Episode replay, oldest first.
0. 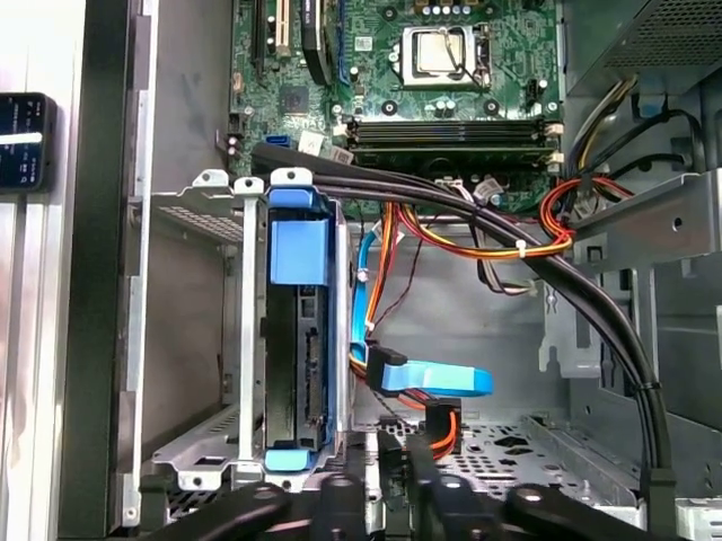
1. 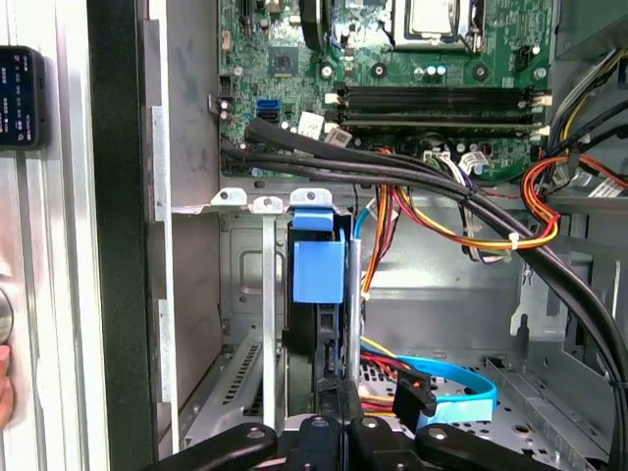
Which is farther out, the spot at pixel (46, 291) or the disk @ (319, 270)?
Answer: the spot at pixel (46, 291)
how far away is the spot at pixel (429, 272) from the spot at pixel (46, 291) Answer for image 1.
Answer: 32.9cm
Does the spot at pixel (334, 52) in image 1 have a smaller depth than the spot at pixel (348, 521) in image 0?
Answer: no
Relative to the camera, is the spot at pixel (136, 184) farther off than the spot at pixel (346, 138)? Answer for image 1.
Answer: no
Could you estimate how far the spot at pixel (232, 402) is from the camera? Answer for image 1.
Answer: 22.0cm
